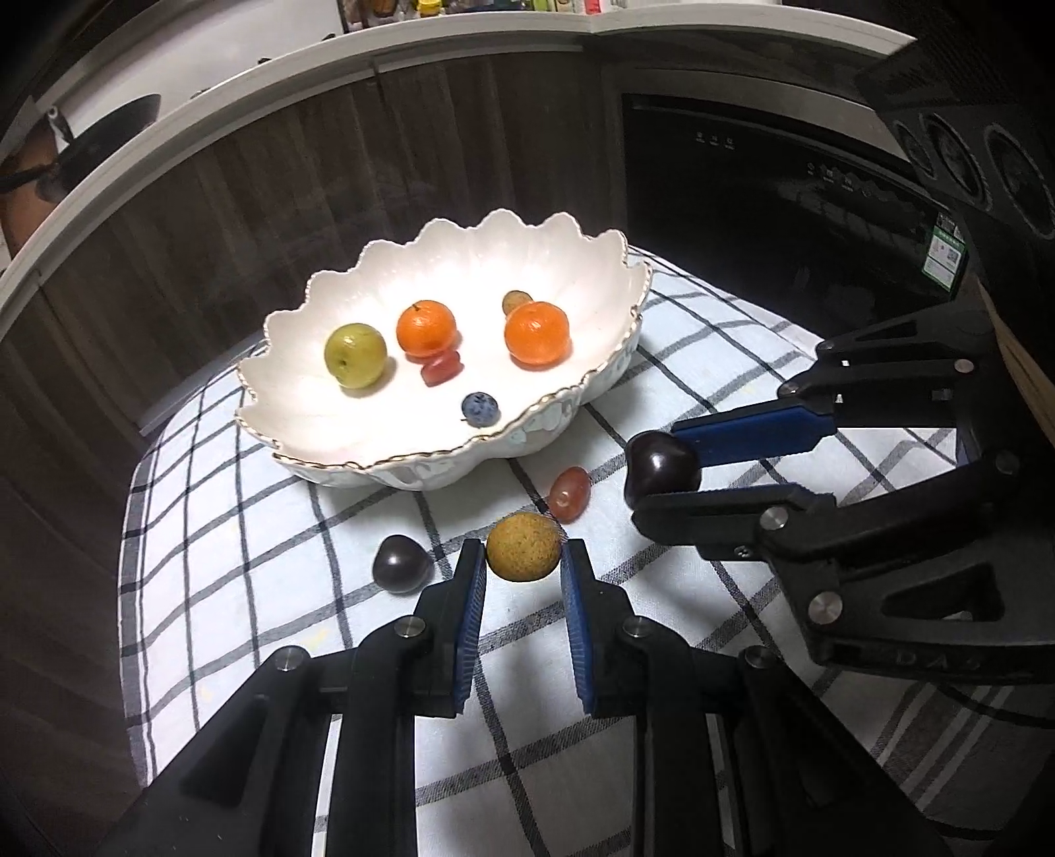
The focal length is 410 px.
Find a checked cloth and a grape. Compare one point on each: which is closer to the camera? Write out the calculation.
Checked cloth: at (218, 527), depth ≈ 22.6 cm
Grape: at (568, 493), depth ≈ 19.7 cm
Depths: 19.7 < 22.6
Closer: grape
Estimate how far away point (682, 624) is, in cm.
15.8
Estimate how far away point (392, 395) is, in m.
0.277
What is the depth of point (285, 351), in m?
0.272
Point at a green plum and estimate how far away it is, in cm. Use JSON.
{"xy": [354, 354], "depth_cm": 25.9}
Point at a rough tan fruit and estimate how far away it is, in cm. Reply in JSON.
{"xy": [523, 545], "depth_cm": 11.5}
